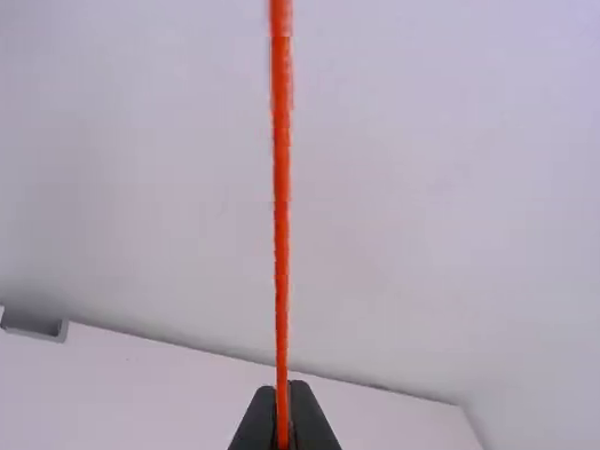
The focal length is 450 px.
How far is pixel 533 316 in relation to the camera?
0.78m

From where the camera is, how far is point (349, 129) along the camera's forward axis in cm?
46.3

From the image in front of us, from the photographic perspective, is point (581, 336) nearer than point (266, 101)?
No

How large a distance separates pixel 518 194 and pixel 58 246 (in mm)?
547

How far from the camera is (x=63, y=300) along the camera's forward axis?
0.50 meters

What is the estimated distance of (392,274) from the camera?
61.8 cm

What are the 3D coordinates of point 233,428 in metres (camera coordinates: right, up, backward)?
(-0.081, -0.245, -0.526)

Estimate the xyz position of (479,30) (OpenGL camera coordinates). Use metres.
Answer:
(0.167, 0.182, -0.432)

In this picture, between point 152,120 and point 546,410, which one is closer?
point 152,120

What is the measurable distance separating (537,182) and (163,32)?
47.5 centimetres

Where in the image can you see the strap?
(277, 191)

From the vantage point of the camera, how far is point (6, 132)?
0.38 metres

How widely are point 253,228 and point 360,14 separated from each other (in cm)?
24.0

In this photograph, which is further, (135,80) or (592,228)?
(592,228)

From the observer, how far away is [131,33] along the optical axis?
1.174 feet

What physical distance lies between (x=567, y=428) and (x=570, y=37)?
632 mm

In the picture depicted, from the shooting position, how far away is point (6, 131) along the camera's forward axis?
1.228 ft

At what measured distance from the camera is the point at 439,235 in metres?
0.59
